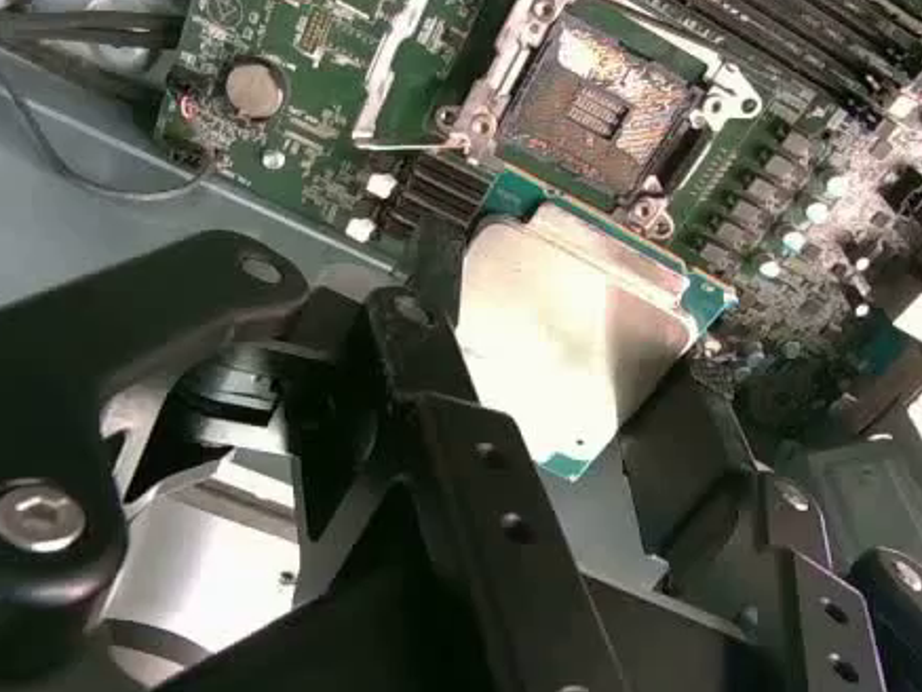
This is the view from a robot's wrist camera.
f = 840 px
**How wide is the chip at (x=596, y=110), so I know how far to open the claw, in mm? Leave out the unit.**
58

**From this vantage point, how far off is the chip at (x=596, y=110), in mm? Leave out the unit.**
303

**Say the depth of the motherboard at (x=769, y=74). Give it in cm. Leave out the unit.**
29.5

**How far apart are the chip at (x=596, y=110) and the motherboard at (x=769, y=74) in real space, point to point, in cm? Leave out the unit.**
6.2

